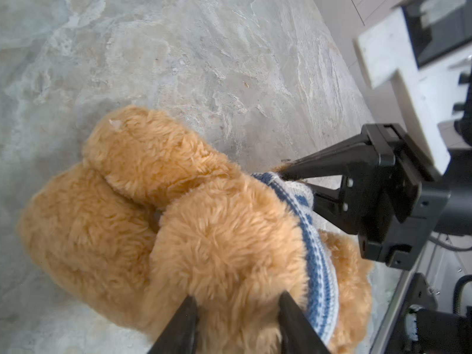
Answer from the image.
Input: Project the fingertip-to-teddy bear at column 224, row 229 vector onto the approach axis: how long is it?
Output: 0.5 in more.
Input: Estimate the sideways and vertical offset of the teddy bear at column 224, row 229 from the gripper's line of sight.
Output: Move 0.2 in to the left and 1.2 in up to align with the teddy bear at column 224, row 229.
